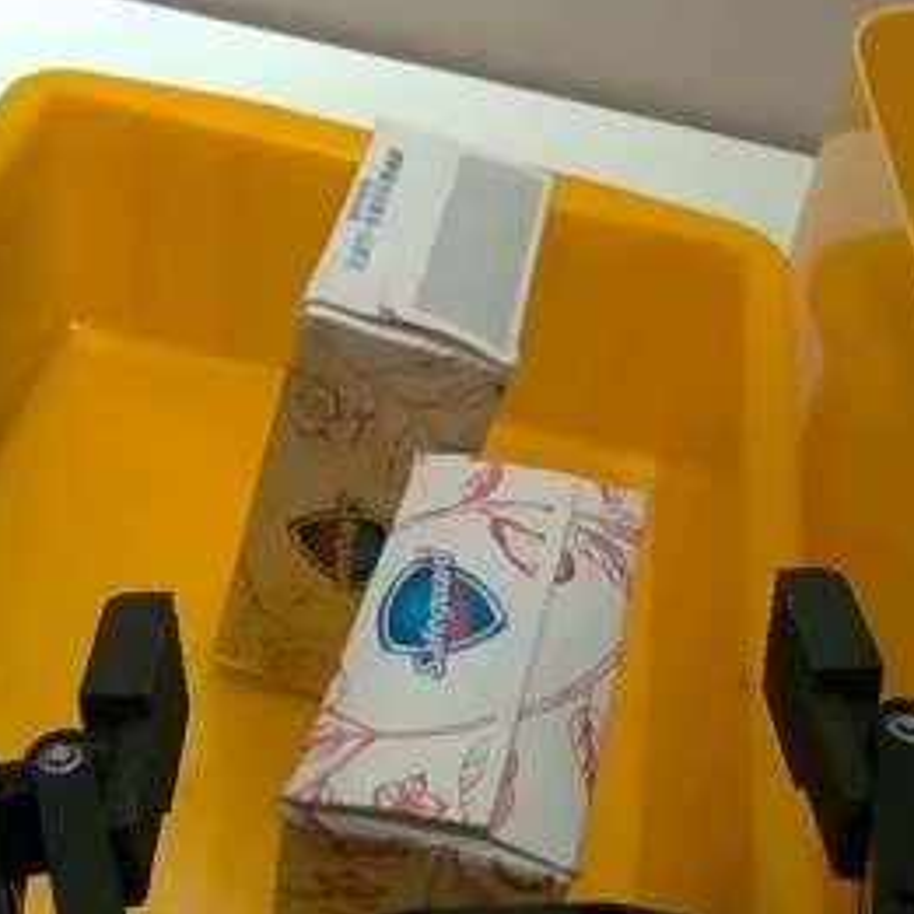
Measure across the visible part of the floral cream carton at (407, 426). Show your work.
Physical span ≈ 3.2 cm
Edges: (286, 386), (475, 449)
Span in pixels = √((475 − 286)² + (449 − 386)²) = 199 px
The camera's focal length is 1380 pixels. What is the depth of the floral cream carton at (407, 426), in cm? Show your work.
Distance = focal length × physical span ÷ span in pixels = 1380 × 3.2 ÷ 199 = 22.2 cm
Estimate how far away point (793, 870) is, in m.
0.203
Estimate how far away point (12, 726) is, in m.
0.259
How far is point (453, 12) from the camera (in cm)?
45.5
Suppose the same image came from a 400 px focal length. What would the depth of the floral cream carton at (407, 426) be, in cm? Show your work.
Distance = focal length × physical span ÷ span in pixels = 400 × 3.2 ÷ 199 = 6.4 cm
